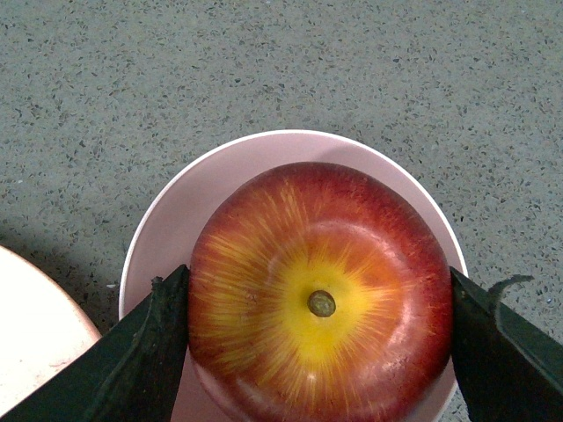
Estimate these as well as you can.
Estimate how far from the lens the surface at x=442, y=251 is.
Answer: 9.0 centimeters
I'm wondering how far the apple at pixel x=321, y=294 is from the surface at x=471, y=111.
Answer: 17.2 centimeters
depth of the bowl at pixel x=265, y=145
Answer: 13.2 centimeters
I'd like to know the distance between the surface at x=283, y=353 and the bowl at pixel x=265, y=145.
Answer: 7.9 centimeters
